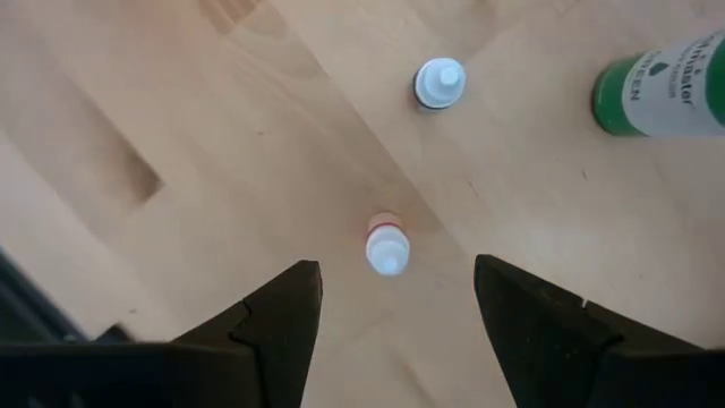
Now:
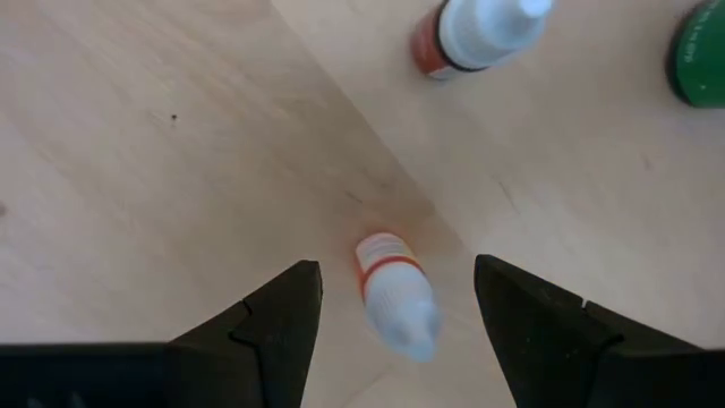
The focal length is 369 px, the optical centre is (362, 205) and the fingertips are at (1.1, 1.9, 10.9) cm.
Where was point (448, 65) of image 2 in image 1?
[422, 106]
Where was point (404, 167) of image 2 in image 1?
[403, 169]
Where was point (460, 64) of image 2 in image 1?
[429, 105]
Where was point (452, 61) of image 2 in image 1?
[424, 104]
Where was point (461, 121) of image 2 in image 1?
[442, 140]
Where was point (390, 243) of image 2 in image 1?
[388, 218]
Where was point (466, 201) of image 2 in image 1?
[445, 194]
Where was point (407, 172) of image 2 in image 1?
[404, 173]
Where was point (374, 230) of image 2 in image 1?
[380, 210]
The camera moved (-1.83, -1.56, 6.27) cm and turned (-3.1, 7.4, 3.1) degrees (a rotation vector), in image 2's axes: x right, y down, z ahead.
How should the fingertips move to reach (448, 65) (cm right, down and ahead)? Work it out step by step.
In image 1: (422, 106)
Lens distortion: small
Corrected for the turn = (422, 106) rotated by (3.1, -7.4, -3.1) degrees = (368, 84)
Disparity in x = 368 - 448 = -80 px
Pixels from centre = 368 - 362 = 6 px
Depth = (focal length * move right - pixels from centre * move ahead) / disparity = (369 * (-1.83) - 6 * 6.27) / (-80) = (-675.27 - 37.62) / (-80) = -712.89 / (-80) = 8.9 cm
Right of the camera = (x - centre x) * depth / focal length = (448 - 362) * 8.9 / 369 = 2.1 cm
Down from the camera = (y - centre y) * depth / focal length = (65 - 205) * 8.9 / 369 = -3.4 cm
From the fingertips = (right, down, depth) - fingertips = (2.1, -3.4, 8.9) - (1.1, 1.9, 10.9) = (1.0, -5.3, -2.0) cm
Between the fingers? no
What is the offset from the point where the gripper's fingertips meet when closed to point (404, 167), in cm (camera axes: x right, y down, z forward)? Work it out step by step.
In image 1: (403, 169)
Lens distortion: small
Corrected for the turn = (403, 169) rotated by (3.1, -7.4, -3.1) degrees = (353, 148)
Disparity in x = 353 - 404 = -51 px
Pixels from centre = 353 - 362 = -9 px
Depth = (focal length * move right - pixels from centre * move ahead) / disparity = (369 * (-1.83) - (-9) * 6.27) / (-51) = (-675.27 - (-56.43)) / (-51) = -618.84 / (-51) = 12.1 cm
Right of the camera = (x - centre x) * depth / focal length = (404 - 362) * 12.1 / 369 = 1.4 cm
Down from the camera = (y - centre y) * depth / focal length = (167 - 205) * 12.1 / 369 = -1.2 cm
From the fingertips = (right, down, depth) - fingertips = (1.4, -1.2, 12.1) - (1.1, 1.9, 10.9) = (0.3, -3.1, 1.2) cm
Between the fingers? no
